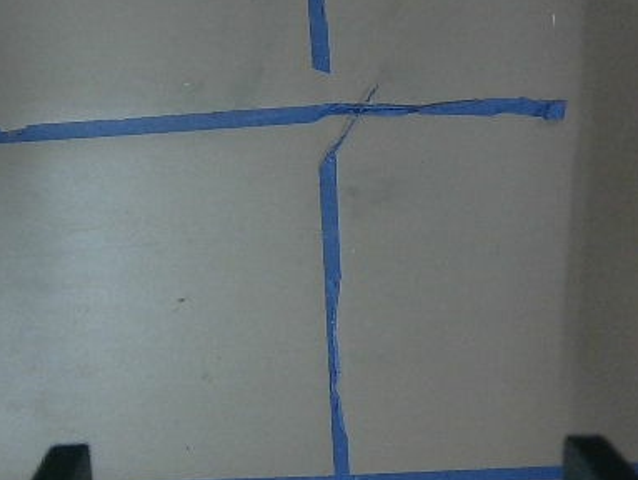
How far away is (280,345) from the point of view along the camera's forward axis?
47.6cm

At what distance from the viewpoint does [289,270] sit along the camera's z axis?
463mm

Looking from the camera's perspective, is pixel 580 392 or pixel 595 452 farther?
pixel 580 392

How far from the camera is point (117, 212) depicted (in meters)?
0.450

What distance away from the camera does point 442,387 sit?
48.6 cm

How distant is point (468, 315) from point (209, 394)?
0.165 meters

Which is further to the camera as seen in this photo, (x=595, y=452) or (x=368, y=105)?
(x=368, y=105)

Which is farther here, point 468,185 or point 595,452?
point 468,185

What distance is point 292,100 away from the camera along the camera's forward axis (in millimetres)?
434

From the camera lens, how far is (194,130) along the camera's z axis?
1.434ft

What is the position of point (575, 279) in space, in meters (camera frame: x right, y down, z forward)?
(0.150, 0.022, 0.468)

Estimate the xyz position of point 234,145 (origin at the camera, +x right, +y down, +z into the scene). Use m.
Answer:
(-0.049, -0.054, 0.440)

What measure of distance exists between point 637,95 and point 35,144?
13.45 inches

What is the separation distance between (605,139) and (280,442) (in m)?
0.265

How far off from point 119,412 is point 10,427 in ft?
0.233

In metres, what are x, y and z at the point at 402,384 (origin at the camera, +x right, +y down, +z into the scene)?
(0.050, 0.087, 0.485)

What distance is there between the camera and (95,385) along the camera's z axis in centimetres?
48.1

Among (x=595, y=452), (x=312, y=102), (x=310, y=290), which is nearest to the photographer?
(x=595, y=452)

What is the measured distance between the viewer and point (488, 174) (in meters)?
0.449

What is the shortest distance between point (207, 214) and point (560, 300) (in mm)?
214

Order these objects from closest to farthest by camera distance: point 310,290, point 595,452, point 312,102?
point 595,452, point 312,102, point 310,290

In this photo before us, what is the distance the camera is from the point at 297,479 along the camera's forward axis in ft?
1.647

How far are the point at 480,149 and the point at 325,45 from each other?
10.6 centimetres
